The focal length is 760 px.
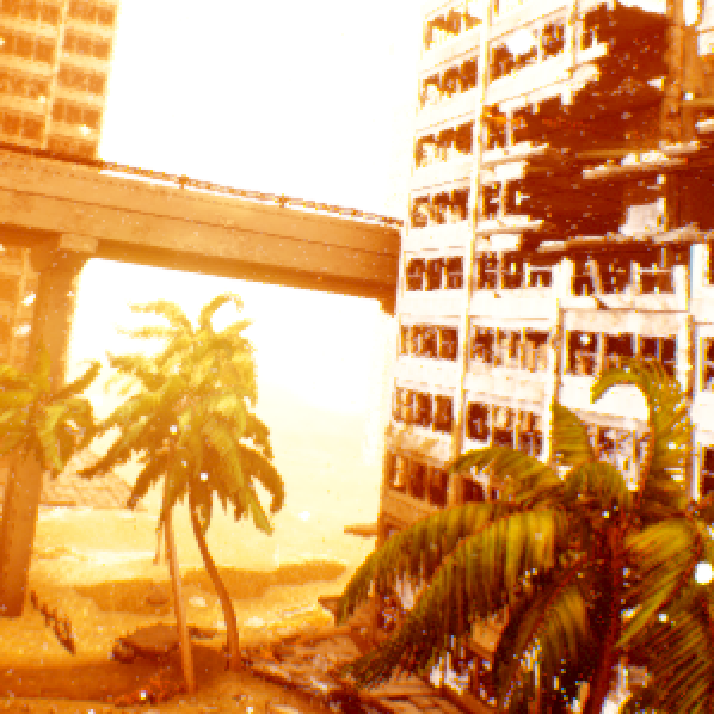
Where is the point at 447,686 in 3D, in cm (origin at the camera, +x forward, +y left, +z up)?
(3327, -304, -1224)

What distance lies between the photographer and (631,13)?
30436 millimetres

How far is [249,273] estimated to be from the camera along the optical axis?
43.5 meters

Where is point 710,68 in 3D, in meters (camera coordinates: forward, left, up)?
(32.39, -14.04, 11.91)

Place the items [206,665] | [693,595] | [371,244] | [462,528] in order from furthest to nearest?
[371,244]
[206,665]
[462,528]
[693,595]

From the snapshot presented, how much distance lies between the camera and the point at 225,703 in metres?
27.4

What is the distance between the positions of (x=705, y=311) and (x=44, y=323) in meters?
27.3

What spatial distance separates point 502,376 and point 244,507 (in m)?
11.1

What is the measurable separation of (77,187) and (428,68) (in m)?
17.9

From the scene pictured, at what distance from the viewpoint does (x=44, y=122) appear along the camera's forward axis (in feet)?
169

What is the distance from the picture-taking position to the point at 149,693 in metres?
30.0

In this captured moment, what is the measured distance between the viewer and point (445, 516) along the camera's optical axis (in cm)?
1348

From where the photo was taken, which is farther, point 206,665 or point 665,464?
point 206,665

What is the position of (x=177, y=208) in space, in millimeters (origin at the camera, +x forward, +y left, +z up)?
(34306, 8387, 6923)

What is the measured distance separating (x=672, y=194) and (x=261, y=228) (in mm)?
17341

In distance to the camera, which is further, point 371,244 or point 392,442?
point 371,244

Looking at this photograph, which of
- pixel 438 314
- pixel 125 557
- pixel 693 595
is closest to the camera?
pixel 693 595

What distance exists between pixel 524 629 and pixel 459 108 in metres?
27.2

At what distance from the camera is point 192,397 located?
31.2 meters

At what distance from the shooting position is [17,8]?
52937mm

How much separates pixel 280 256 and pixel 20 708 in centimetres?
2176

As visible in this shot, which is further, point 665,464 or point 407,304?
point 407,304

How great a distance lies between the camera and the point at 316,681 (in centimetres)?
3013
